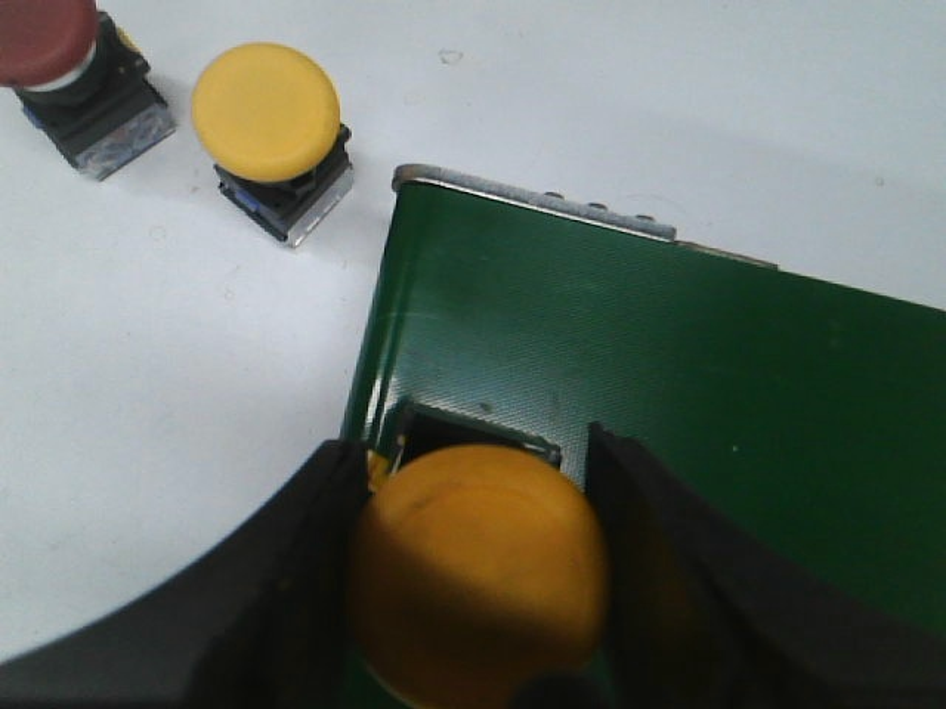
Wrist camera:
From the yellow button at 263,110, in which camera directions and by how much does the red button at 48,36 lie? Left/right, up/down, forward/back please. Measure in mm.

left: 54mm, then up: 17mm, then back: 7mm

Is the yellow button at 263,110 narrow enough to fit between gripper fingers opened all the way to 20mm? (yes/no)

no

